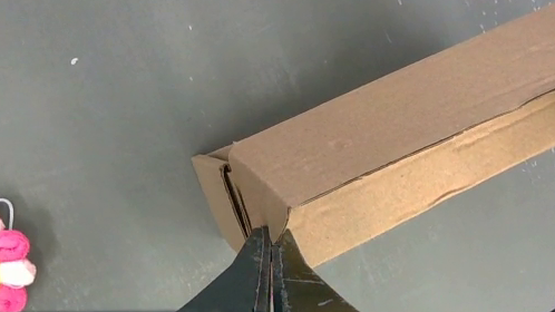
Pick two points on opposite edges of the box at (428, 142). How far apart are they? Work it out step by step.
True span ≈ 5.3 cm
Edges: (399, 72), (451, 196)
Span in the image = √((451 - 399)² + (196 - 72)²) = 134 px
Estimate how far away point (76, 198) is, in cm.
22.9
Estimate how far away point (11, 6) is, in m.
0.214
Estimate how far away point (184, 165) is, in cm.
24.3
